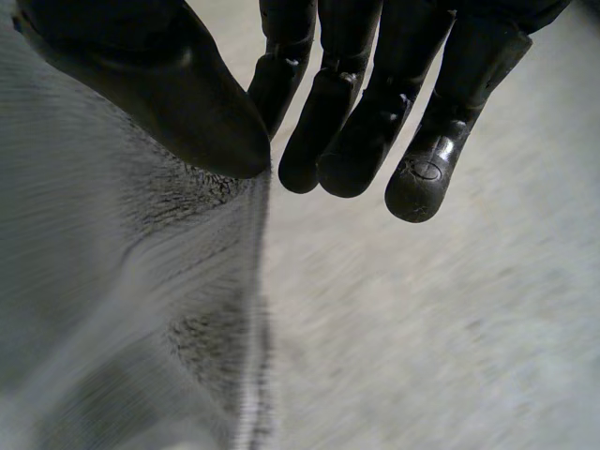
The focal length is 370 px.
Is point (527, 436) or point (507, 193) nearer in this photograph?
point (527, 436)

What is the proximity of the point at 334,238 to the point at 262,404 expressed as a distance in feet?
0.93

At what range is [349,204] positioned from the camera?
666 mm

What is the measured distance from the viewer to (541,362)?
64.0 centimetres

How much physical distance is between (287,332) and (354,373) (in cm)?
12.3

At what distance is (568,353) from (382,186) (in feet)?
1.47

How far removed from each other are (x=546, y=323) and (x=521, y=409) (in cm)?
16.1

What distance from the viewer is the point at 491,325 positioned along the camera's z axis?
64.4 cm

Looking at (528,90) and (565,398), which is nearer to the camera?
(565,398)

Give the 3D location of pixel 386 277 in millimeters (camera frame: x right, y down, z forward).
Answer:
(154, 96, 634)

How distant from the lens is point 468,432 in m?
0.57

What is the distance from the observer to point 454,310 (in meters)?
0.64

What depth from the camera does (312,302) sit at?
0.59m

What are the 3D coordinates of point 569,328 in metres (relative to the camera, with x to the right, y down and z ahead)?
(0.501, 0.196, 0.671)

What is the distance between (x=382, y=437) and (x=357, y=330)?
0.515 ft

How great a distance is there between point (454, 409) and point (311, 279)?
0.30 meters

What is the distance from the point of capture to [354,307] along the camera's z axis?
1.984 ft

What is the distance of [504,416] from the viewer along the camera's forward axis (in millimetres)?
595

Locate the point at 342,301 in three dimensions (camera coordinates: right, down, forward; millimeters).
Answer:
(75, 130, 604)

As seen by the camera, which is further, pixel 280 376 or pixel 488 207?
pixel 488 207

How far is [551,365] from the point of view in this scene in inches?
25.23
